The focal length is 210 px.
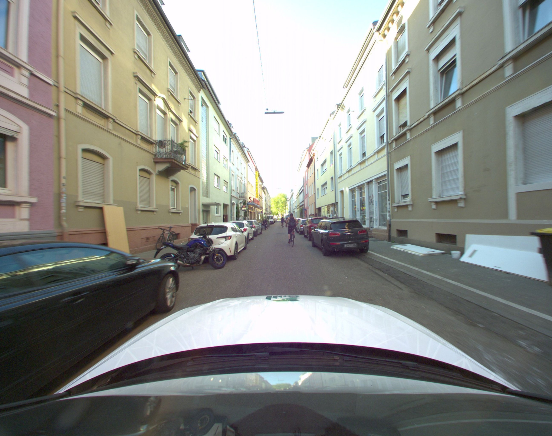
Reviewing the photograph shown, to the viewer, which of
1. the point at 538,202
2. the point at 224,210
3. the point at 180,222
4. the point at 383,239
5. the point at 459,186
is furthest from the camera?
the point at 224,210

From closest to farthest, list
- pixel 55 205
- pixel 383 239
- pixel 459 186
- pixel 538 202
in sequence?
pixel 538 202 → pixel 55 205 → pixel 459 186 → pixel 383 239

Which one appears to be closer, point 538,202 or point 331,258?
point 538,202

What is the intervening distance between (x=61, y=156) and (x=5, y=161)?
1011mm

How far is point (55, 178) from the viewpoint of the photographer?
5667 millimetres

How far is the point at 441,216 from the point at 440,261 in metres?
2.12

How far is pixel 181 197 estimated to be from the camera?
13.0 meters

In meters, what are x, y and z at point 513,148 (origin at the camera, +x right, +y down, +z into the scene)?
(5.74, -1.67, 5.08)

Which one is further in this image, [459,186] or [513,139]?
[459,186]

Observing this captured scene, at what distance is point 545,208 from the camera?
14.6 feet

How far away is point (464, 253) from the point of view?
5.97 m

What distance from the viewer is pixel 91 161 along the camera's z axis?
7009 millimetres

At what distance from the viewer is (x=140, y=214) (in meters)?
9.08

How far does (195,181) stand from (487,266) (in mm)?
15601

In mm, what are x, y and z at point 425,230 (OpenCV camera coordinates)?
(5691, 526, 8087)

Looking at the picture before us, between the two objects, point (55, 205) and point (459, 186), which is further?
point (459, 186)

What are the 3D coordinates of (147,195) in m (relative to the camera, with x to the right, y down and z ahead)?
(-6.33, -1.00, 9.91)

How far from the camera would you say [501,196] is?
17.5ft

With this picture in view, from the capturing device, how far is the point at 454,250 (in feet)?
21.4

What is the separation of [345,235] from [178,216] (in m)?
9.80

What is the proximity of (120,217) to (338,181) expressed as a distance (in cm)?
1711

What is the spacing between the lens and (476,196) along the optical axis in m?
6.06

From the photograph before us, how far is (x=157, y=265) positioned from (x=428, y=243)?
8897 mm
